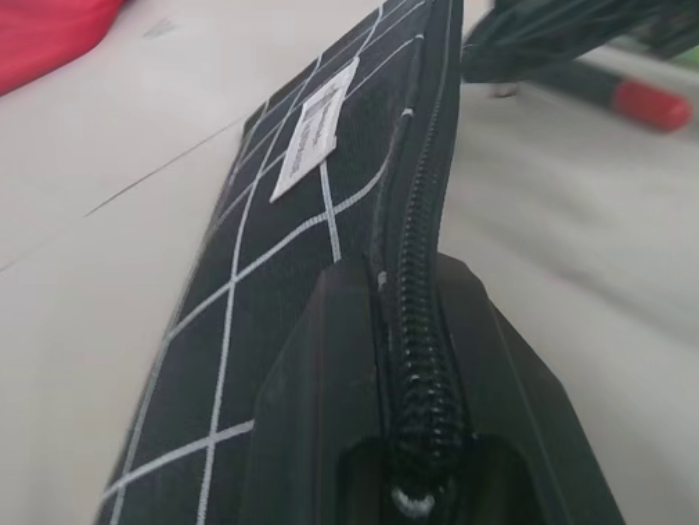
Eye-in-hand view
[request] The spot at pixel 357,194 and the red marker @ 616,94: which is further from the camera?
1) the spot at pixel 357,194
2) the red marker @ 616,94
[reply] 2
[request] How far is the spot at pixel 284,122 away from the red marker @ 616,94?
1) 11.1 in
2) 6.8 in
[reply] 2
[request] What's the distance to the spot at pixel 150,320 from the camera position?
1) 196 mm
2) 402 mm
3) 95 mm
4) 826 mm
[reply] 1
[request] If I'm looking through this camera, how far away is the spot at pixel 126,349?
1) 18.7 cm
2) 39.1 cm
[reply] 1
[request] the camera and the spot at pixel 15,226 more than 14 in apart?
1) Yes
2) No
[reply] 2
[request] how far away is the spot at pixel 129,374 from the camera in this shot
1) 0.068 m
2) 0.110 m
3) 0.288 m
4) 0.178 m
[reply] 4
